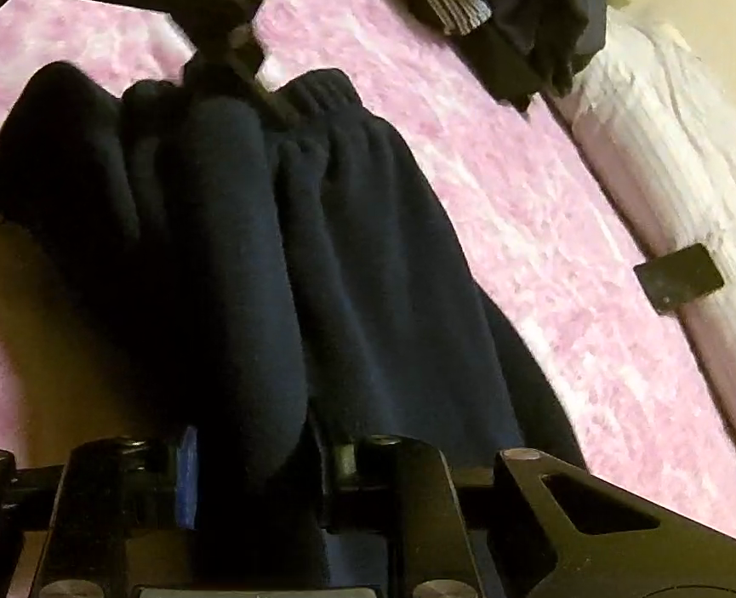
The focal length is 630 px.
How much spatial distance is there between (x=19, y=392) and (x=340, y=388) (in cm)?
7.9

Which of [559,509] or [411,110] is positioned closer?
[559,509]

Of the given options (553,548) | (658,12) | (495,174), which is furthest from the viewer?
(658,12)

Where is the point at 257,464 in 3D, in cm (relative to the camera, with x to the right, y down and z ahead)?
(-1.9, 3.1, 11.2)

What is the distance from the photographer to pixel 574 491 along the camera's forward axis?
0.08 metres

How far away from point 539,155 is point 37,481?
648 mm

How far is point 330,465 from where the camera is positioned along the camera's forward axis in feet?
0.33

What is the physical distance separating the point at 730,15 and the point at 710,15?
0.07 metres

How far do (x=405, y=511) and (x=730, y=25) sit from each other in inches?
81.37

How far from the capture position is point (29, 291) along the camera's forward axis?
14.5 centimetres

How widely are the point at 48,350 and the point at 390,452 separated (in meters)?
0.09

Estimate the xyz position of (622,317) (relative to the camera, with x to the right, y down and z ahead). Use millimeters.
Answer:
(241, 21, 559)

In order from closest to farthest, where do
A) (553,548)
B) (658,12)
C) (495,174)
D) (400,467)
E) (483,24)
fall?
(553,548) < (400,467) < (495,174) < (483,24) < (658,12)

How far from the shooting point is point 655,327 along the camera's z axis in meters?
0.64

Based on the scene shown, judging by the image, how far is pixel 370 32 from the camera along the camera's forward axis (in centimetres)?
48.8

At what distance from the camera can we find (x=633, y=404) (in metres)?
0.47

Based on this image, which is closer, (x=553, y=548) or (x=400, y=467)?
(x=553, y=548)

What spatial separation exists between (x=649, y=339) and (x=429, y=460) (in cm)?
57.9

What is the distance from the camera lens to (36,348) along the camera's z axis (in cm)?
14.0

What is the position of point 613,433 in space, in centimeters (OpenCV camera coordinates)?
(17.5, 9.5, 41.2)

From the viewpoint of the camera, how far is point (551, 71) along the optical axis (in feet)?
2.27

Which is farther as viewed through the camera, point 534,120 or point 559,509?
point 534,120

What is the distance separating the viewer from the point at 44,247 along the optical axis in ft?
0.50
